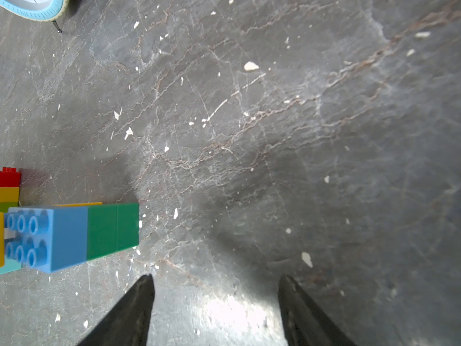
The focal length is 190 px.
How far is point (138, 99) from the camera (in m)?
0.163
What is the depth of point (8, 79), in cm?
31.3
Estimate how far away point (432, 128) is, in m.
0.078
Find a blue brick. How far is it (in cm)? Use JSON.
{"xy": [47, 245], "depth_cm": 10.8}
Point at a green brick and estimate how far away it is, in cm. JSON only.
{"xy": [127, 210], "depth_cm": 14.8}
